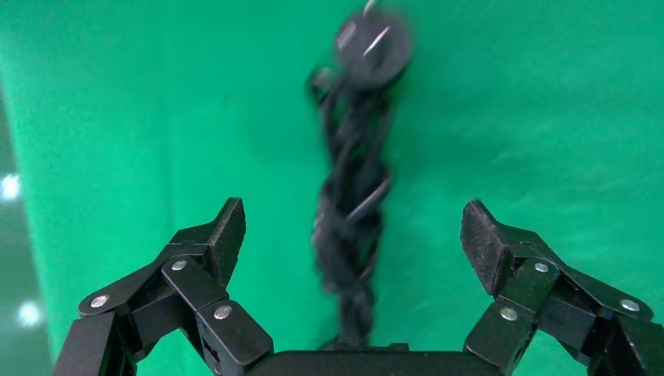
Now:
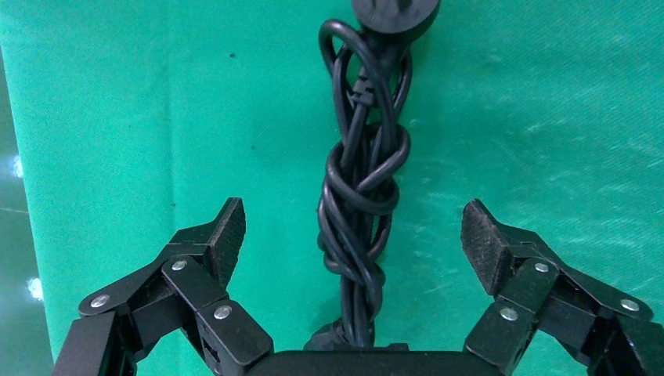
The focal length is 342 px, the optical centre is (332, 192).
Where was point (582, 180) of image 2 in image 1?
[550, 201]
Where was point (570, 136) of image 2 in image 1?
[537, 163]
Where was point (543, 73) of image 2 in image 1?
[509, 108]
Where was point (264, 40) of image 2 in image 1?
[257, 82]
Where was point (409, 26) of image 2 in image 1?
[384, 78]
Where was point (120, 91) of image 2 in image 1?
[122, 130]
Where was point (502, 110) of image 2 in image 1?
[475, 141]
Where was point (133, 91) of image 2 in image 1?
[134, 130]
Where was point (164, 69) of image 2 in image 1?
[163, 110]
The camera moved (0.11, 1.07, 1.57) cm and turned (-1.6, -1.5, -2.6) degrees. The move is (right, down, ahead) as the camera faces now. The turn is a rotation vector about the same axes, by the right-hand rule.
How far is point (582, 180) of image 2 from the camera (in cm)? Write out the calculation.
Match in image 1: (550, 201)
Lens distortion: small
Without the rotation = (550, 201) rotated by (1.6, 1.5, 2.6) degrees = (562, 202)
Shift in y = 202 - 180 = 22 px
Pixels from centre = 202 - 192 = 10 px
Depth = (focal length * move down - pixels from centre * move ahead) / shift = (342 * 1.07 - 10 * 1.57) / 22 = (365.94 - 15.7) / 22 = 350.24 / 22 = 15.9 cm
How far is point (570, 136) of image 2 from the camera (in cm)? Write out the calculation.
Match in image 1: (537, 163)
Lens distortion: small
Without the rotation = (537, 163) rotated by (1.6, 1.5, 2.6) degrees = (551, 163)
Shift in y = 163 - 136 = 27 px
Pixels from centre = 163 - 192 = -29 px
Depth = (focal length * move down - pixels from centre * move ahead) / shift = (342 * 1.07 - (-29) * 1.57) / 27 = (365.94 - (-45.53)) / 27 = 411.47 / 27 = 15.2 cm
